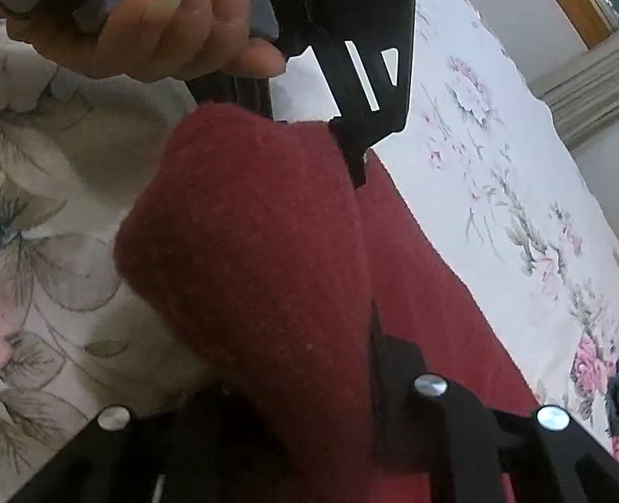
The spot at pixel (418, 420) has a depth from the camera of 76 millimeters.
Looking at the spot at pixel (561, 228) and the spot at pixel (559, 107), the camera sits closer to the spot at pixel (561, 228).
In this image, the depth of the spot at pixel (106, 279) is roughly 124 millimeters.
From the viewpoint of this photo, the spot at pixel (145, 228) is 69 millimeters away.
The depth of the spot at pixel (23, 377) is 94 millimeters.
The vector from the spot at pixel (559, 107) to the spot at pixel (561, 228) has a length of 1054 millimeters.
The distance between the lens and the spot at pixel (13, 234) is 106 millimeters.
A string stretched from the spot at pixel (23, 377) to the spot at pixel (106, 279) would measure 45 millimeters.
